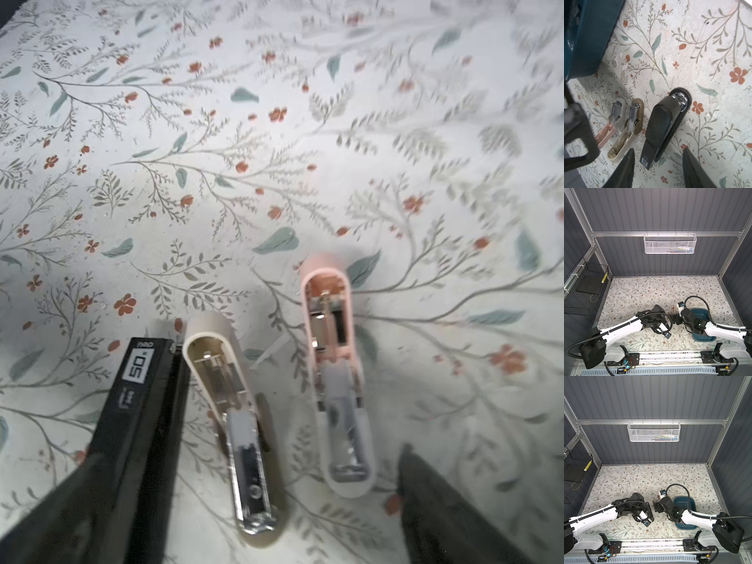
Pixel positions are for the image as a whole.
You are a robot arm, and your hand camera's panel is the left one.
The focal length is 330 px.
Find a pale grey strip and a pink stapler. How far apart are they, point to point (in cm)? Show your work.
Pale grey strip: at (240, 433), depth ≈ 17.1 cm
Pink stapler: at (336, 376), depth ≈ 16.9 cm
Gap in the image plane ≈ 5.7 cm
Depth gap = 17.1 - 16.9 = 0.2 cm
Total distance = √(gap in the image plane² + depth gap²) = √(5.7² + 0.2²) = 5.7 cm
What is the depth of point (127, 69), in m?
0.380
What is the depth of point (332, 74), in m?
0.300
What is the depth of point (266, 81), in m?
0.316
